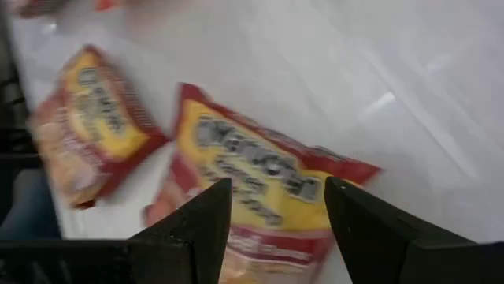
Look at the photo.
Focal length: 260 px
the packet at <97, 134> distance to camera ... 22.3 cm
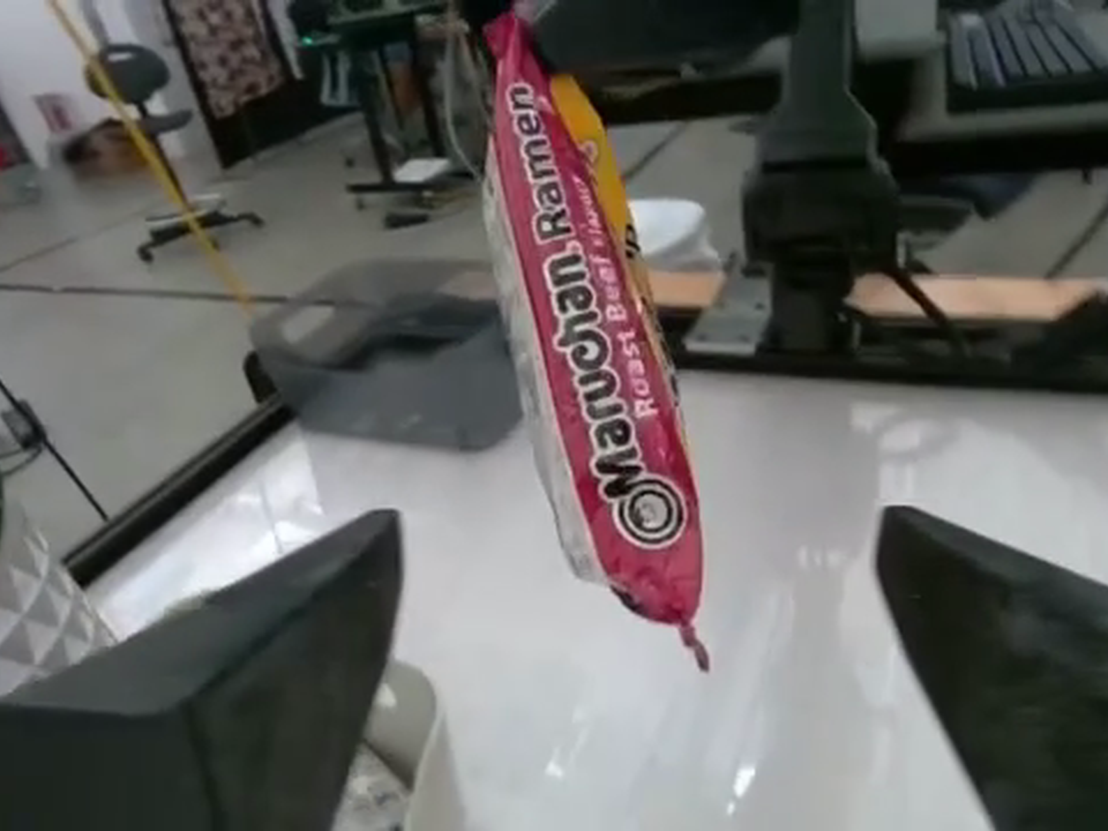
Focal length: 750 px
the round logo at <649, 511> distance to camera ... 12.8 cm
